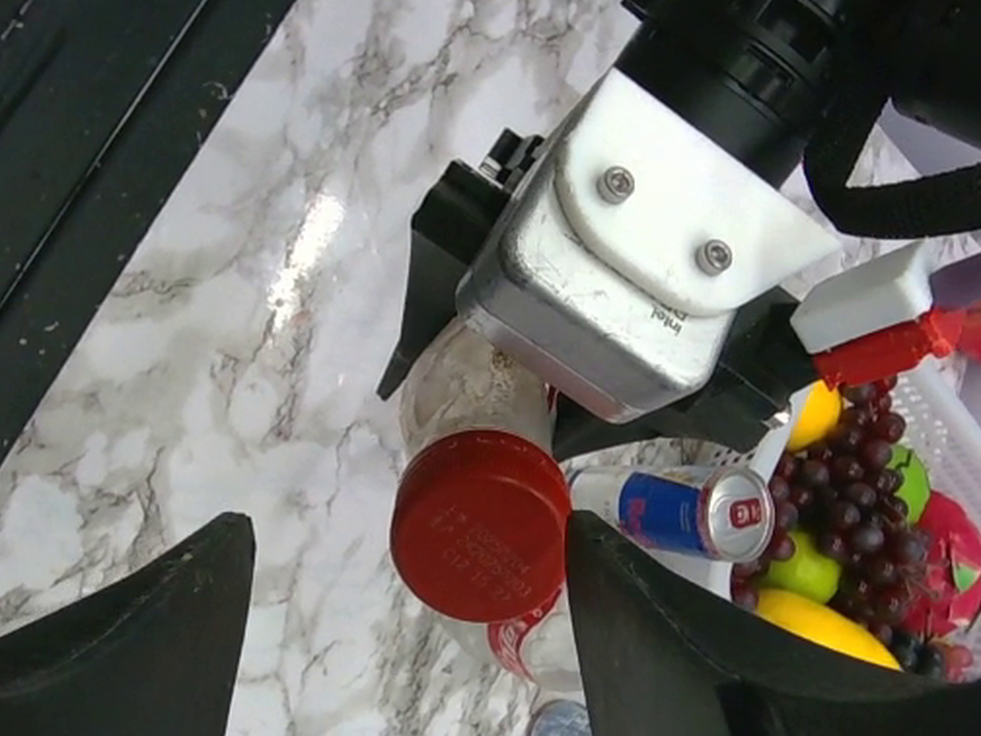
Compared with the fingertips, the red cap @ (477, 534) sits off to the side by 15 mm right.
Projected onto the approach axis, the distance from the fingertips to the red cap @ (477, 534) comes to 6 mm.
